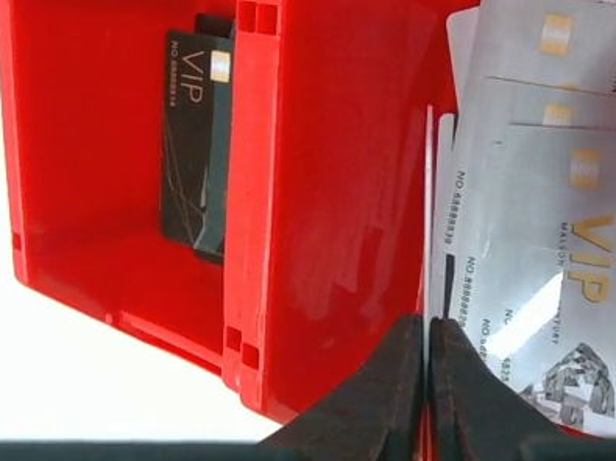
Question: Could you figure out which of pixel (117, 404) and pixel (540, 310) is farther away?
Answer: Pixel (117, 404).

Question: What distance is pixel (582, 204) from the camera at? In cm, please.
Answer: Approx. 18.7 cm.

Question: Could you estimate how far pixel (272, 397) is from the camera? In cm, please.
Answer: Approx. 19.5 cm.

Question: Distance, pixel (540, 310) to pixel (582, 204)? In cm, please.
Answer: Approx. 3.7 cm.

